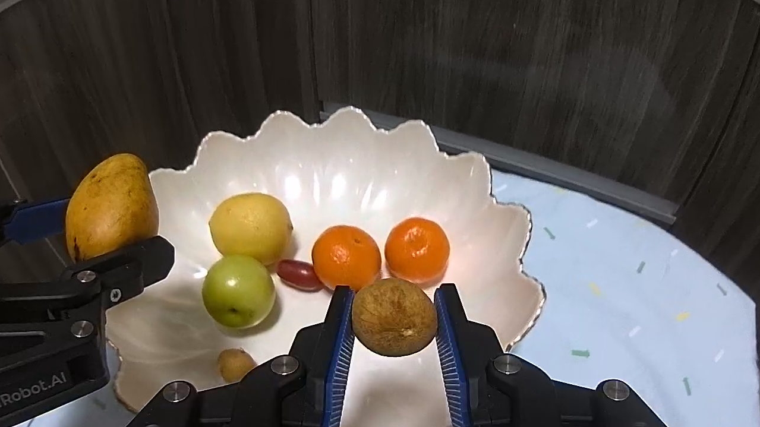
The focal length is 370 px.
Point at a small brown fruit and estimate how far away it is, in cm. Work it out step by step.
Position in the image: (393, 316)
Opposite edges: (394, 278), (394, 356)
Apparent span = 356 − 278 = 78 px
Actual span ≈ 2.4 cm
Depth = focal length × actual span ÷ apparent span = 370 × 2.4 ÷ 78 = 11.4 cm
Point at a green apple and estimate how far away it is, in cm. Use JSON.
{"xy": [238, 293], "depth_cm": 20.0}
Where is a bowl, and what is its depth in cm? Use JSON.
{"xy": [340, 169], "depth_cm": 30.9}
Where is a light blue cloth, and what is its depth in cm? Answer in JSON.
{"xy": [657, 319], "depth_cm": 22.9}
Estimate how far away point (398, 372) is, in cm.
20.5
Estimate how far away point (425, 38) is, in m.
0.434
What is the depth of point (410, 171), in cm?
29.7
